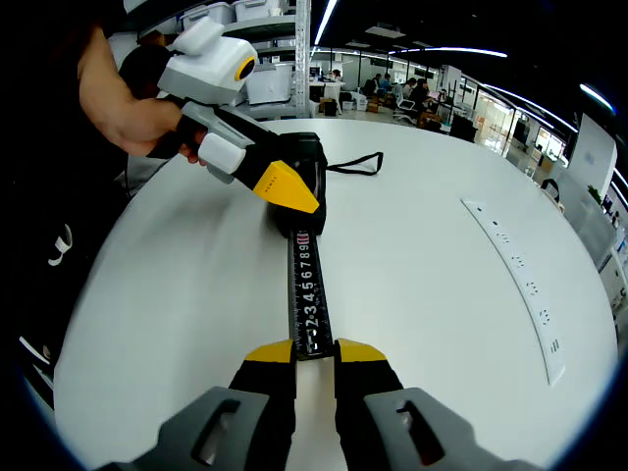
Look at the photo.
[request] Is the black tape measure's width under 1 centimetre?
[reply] no
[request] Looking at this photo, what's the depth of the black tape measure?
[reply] 11.8 centimetres
